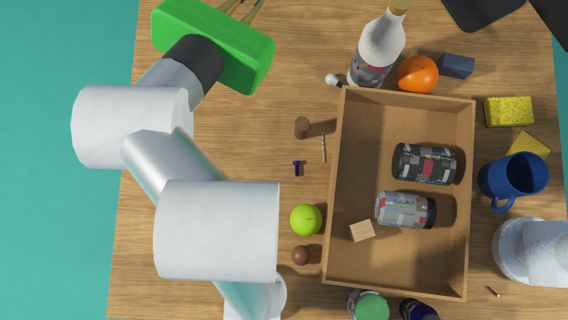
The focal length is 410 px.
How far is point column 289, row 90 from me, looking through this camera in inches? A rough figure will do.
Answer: roughly 35 in
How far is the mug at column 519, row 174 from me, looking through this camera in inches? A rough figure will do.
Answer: roughly 32 in
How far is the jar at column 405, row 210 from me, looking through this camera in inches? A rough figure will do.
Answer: roughly 30 in
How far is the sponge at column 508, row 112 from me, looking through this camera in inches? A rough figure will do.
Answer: roughly 33 in
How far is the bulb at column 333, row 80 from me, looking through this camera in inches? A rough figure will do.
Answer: roughly 34 in
